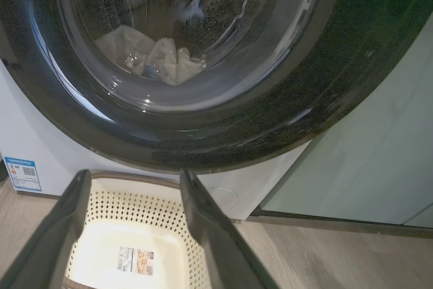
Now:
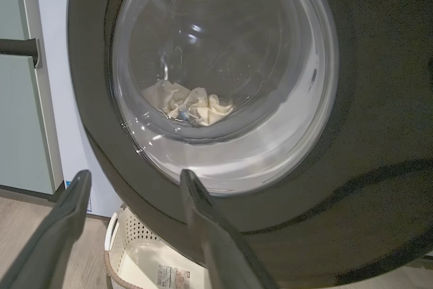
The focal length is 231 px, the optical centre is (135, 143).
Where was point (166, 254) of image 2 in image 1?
[128, 234]
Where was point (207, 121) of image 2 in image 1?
[175, 79]
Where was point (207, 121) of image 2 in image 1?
[176, 80]
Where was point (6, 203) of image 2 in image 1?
out of view
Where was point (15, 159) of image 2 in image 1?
out of view
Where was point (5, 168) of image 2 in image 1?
out of view
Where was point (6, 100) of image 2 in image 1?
out of view
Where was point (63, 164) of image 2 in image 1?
out of view
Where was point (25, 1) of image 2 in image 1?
out of view
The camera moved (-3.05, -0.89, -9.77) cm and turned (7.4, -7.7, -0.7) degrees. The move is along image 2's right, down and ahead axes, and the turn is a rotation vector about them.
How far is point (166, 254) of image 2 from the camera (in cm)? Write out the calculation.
Match in image 1: (128, 234)
Lens distortion: small
Without the rotation = (128, 234) rotated by (-7.4, 7.7, 0.7) degrees = (158, 271)
Parallax in y = 271 - 254 = 17 px
Pixels from centre = 271 - 143 = 128 px
Depth = (focal length × move down - pixels from centre × move ahead) / parallax = (231 × (-0.89) - 128 × (-9.77)) / 17 = (-205.59 - (-1250.56)) / 17 = 1044.97 / 17 = 61.5 cm
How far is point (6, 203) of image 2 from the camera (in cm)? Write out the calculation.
Match in image 1: out of view, so can't triangulate
Depth ≈ 75.8 cm
